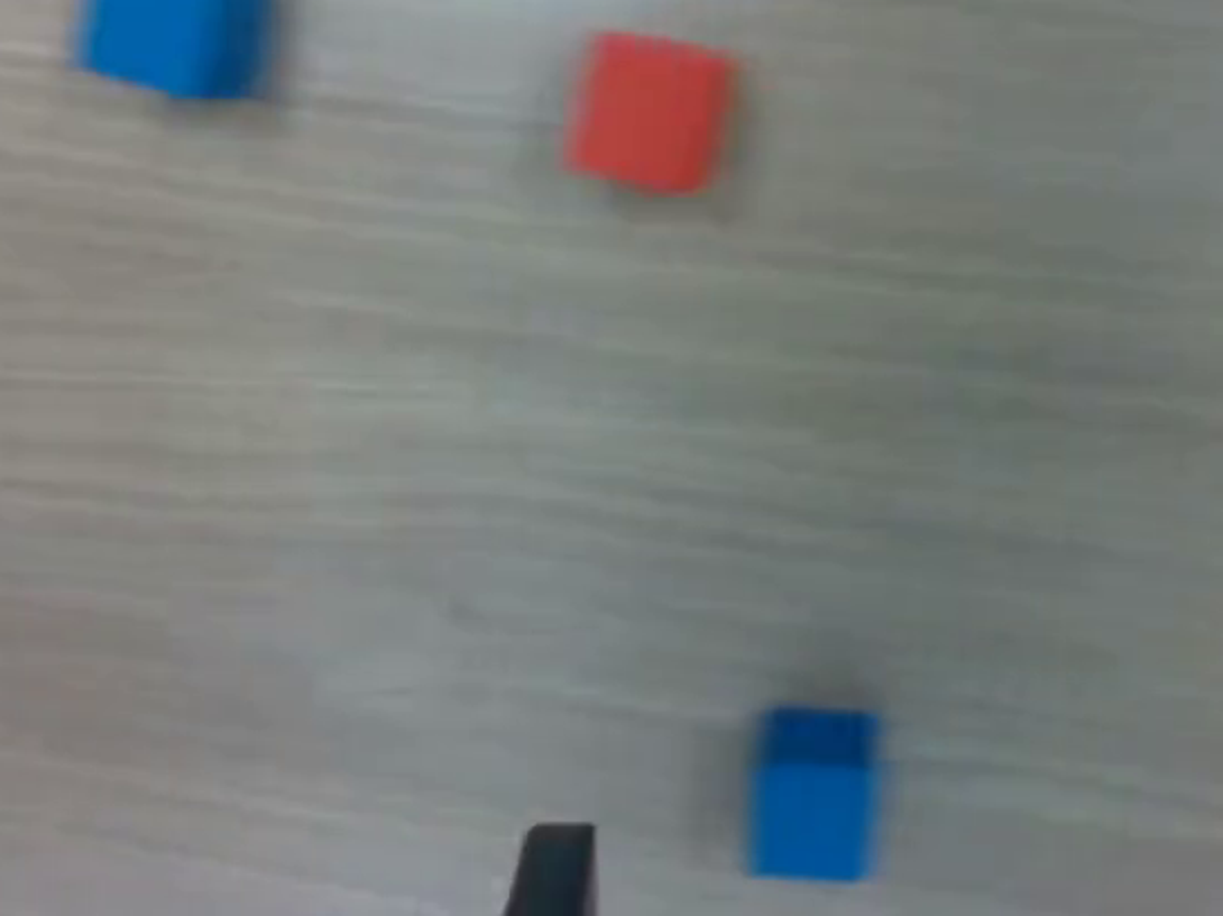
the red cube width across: 1.1 inches
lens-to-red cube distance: 9.9 inches
